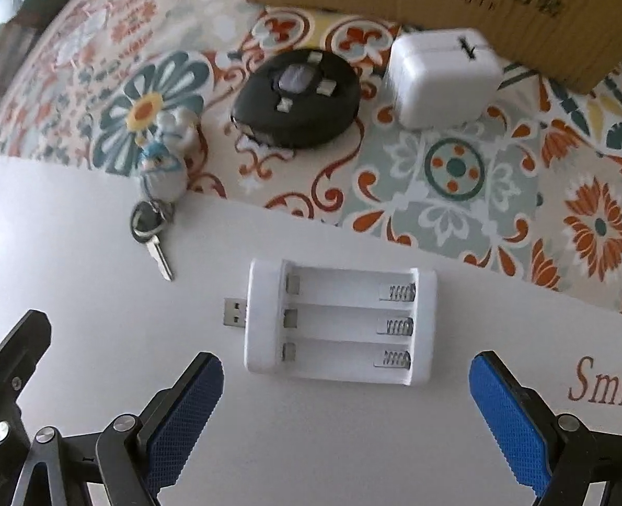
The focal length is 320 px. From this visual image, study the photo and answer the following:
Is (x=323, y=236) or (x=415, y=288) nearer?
(x=415, y=288)

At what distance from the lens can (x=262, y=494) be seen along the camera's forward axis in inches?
4.92

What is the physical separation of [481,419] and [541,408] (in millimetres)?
64

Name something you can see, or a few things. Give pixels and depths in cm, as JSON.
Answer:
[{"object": "key", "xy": [153, 242], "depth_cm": 15.1}, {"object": "little white-and-blue figurine", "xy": [165, 171], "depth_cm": 13.2}, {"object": "table", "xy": [342, 482], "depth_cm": 12.1}, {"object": "patterned runner", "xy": [472, 179], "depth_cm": 13.4}]

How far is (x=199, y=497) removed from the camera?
129mm

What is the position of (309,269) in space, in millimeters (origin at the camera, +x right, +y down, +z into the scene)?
(-1, 7, 131)

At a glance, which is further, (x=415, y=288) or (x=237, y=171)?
(x=237, y=171)

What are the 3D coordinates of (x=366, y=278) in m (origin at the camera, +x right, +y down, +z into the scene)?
(0.022, 0.010, 0.128)

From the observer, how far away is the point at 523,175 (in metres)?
0.131

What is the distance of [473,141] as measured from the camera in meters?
0.138

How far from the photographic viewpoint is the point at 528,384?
4.54 inches

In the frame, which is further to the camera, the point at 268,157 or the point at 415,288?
the point at 268,157

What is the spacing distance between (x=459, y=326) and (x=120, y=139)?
0.711ft

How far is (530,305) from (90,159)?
10.54 inches

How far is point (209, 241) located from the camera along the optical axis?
14.8 cm

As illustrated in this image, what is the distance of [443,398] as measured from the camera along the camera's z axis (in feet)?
0.398

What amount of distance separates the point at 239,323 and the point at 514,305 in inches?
4.91

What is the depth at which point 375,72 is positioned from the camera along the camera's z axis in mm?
151
